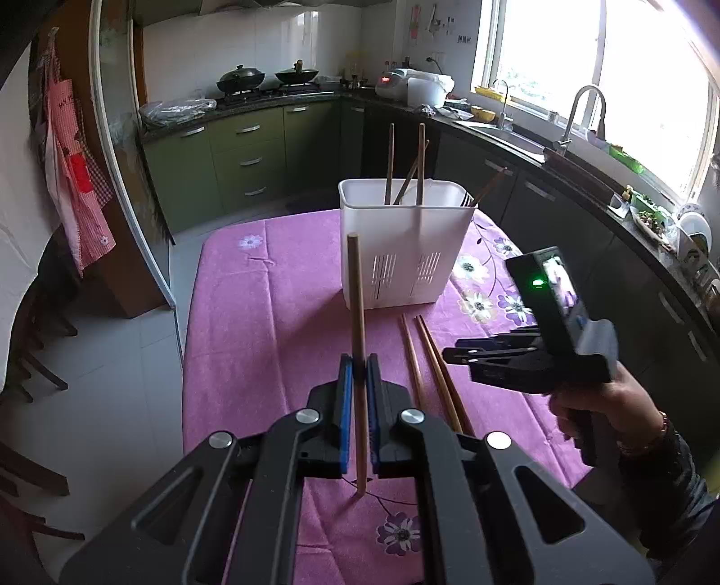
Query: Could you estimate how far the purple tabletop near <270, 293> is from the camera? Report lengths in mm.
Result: I'd estimate 382 mm.
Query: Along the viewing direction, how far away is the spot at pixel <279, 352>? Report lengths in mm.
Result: The camera is 319 mm from the spot at pixel <279, 352>.
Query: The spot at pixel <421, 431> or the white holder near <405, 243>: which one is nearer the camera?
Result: The spot at pixel <421, 431>, by the look of it.
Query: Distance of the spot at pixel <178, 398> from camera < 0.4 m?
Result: no
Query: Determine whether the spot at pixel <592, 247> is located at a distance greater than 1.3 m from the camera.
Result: no
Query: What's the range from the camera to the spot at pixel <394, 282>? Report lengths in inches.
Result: About 13.3 in from the camera.
